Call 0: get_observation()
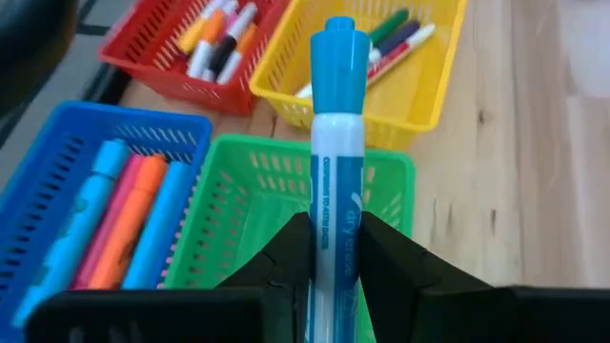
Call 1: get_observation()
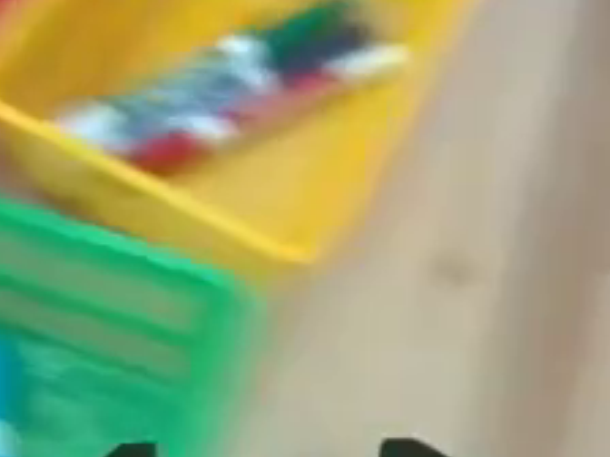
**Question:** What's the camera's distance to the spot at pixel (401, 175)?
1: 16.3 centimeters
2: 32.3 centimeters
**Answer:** 2

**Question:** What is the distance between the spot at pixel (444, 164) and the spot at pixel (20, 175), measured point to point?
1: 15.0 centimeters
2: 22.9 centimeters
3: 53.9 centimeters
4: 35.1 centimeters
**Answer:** 1

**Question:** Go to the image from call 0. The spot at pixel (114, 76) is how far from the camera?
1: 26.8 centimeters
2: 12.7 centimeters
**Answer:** 1

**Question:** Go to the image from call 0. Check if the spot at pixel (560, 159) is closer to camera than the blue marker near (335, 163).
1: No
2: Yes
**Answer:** 1

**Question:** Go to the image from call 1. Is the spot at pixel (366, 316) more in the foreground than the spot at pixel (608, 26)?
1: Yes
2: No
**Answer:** 1

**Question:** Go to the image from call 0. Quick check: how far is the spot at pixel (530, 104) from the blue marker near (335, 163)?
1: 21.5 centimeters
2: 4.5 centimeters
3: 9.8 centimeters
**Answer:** 1

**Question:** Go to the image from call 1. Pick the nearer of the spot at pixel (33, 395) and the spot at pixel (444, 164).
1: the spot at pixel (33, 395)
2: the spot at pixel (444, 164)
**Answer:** 1

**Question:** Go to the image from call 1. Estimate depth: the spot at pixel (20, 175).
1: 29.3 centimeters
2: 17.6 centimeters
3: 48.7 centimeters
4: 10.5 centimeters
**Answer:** 1

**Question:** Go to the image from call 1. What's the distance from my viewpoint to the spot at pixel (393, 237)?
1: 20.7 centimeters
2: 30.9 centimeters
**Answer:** 2

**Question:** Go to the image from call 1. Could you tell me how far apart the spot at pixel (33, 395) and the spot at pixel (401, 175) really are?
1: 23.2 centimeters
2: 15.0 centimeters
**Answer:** 2

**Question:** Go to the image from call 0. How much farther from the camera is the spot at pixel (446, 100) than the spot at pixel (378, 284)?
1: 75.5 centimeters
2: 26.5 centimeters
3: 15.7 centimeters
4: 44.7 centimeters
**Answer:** 3

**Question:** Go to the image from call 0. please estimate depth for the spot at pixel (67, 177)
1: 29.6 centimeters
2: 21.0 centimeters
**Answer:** 2

